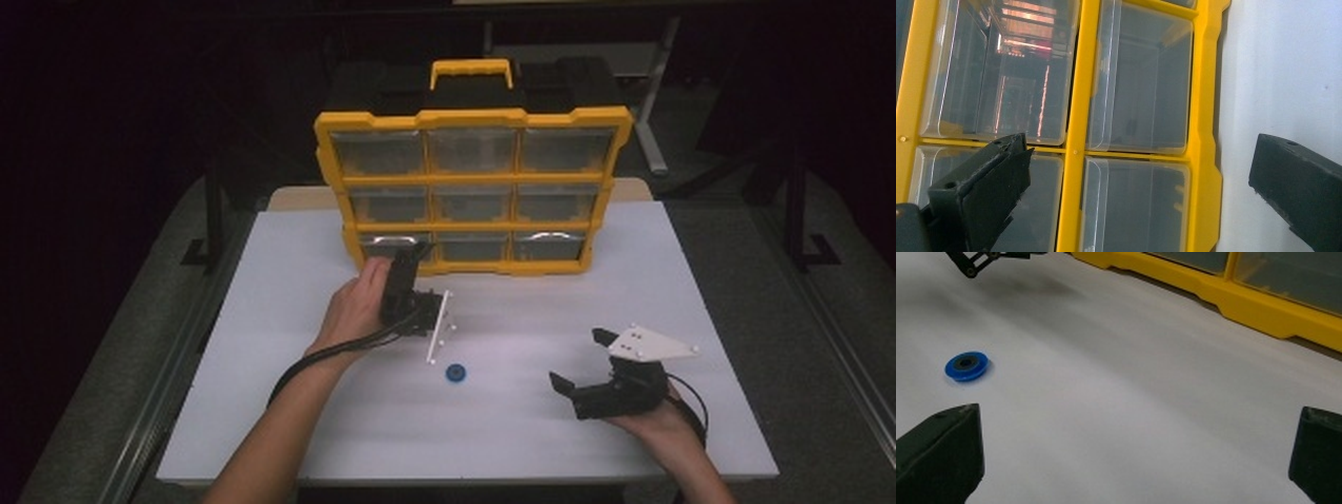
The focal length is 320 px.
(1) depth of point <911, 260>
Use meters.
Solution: 0.366 m.
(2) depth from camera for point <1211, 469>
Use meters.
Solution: 0.165 m.
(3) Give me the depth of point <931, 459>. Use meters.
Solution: 0.064 m.
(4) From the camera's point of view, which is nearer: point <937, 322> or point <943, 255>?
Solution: Point <937, 322>.
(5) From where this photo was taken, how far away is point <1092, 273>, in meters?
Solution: 0.334 m.
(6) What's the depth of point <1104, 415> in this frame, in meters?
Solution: 0.191 m.
